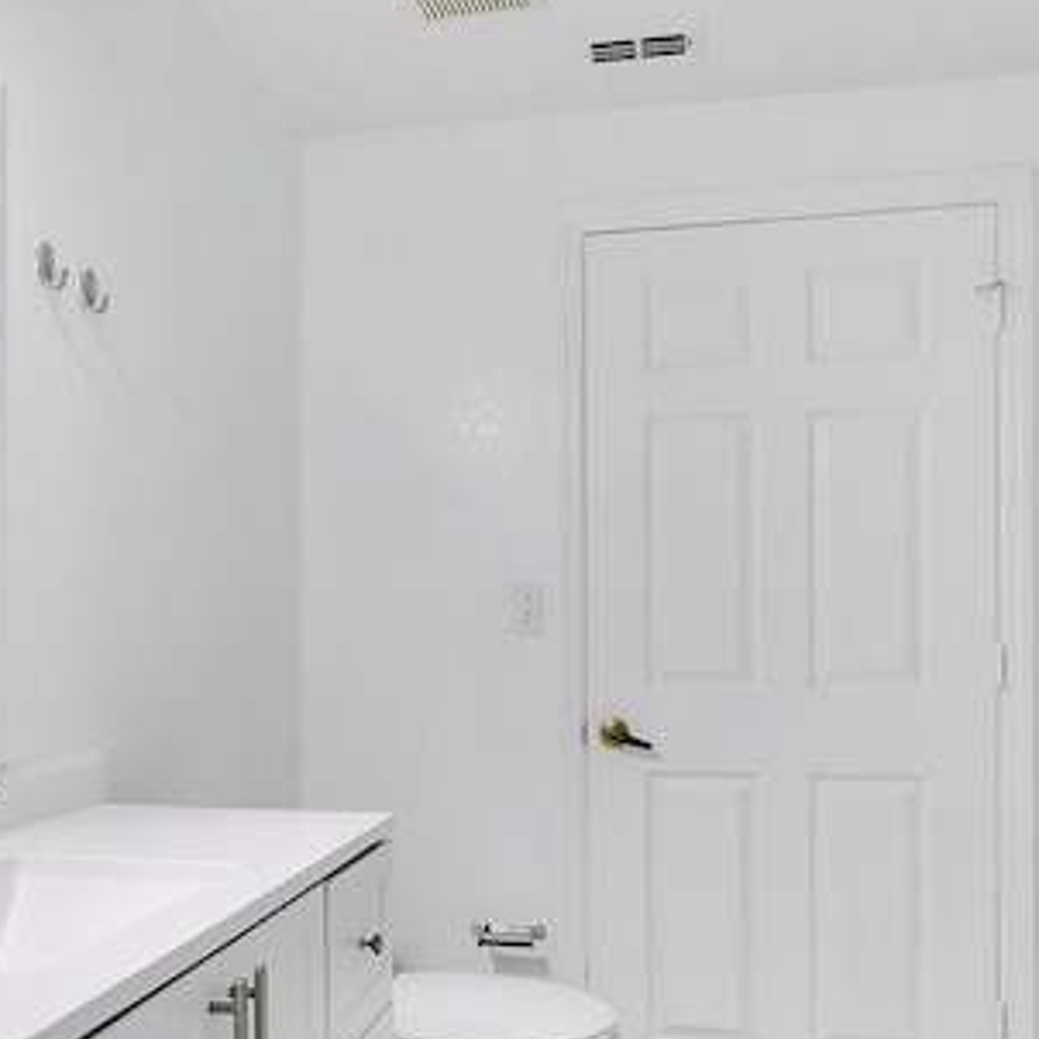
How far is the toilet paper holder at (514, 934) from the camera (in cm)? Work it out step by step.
Endpoints: (472, 935), (548, 937)
Real size ≈ 16.8 cm
Size in the image = sqrt((548 - 472)^2 + (937 - 935)^2) = 76 px
Focal length ≈ 1130 px
Depth = focal length * real size / size in the image = 1130 * 16.8 / 76 = 249.8 cm
